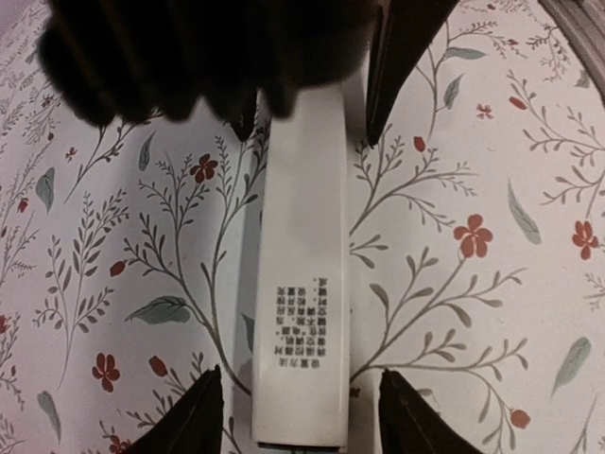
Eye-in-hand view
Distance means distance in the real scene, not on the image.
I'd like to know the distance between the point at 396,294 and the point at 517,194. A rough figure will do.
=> 74 mm
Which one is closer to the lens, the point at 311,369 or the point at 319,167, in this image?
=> The point at 311,369
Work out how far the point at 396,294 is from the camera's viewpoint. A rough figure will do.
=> 115 mm
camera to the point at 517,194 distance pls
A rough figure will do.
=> 122 mm
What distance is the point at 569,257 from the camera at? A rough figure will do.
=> 108 mm
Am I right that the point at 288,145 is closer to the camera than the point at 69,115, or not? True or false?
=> True
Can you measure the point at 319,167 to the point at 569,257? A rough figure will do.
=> 118 mm
